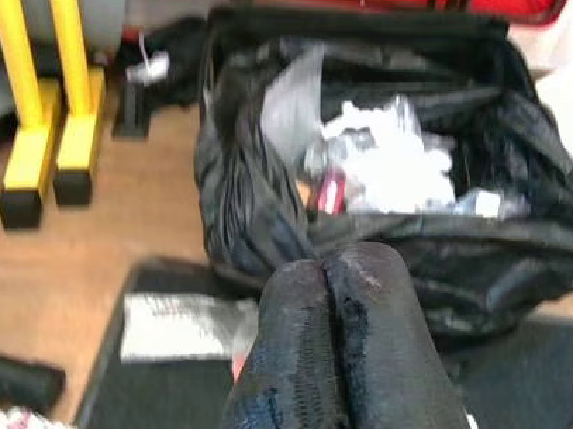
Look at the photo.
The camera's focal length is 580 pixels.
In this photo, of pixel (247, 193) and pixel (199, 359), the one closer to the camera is pixel (247, 193).
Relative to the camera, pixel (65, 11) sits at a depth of 85 centimetres.
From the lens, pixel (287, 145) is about 77 centimetres away.
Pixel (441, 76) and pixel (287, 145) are 26 centimetres apart.
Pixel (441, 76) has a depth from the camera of 83 centimetres.
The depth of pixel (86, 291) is 81 centimetres.
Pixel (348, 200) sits 76 centimetres from the camera.
